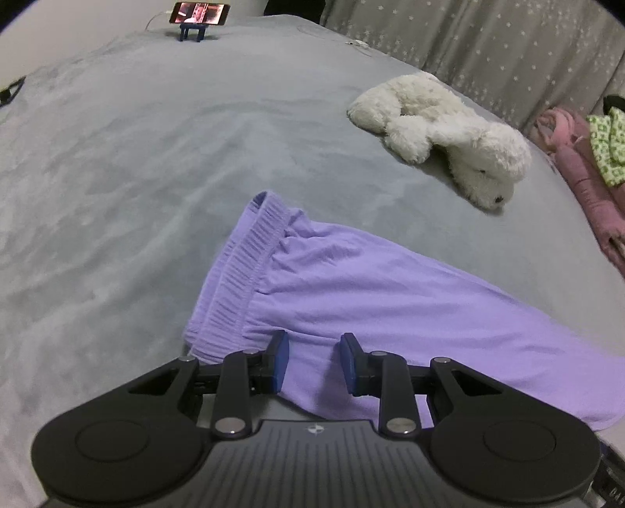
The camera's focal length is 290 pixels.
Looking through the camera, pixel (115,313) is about 14.0 cm away.
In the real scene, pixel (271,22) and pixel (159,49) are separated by 71.0 cm, point to point.
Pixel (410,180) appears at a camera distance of 31.7 cm.
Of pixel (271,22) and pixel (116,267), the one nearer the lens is pixel (116,267).
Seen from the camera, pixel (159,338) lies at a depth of 14.2 cm.
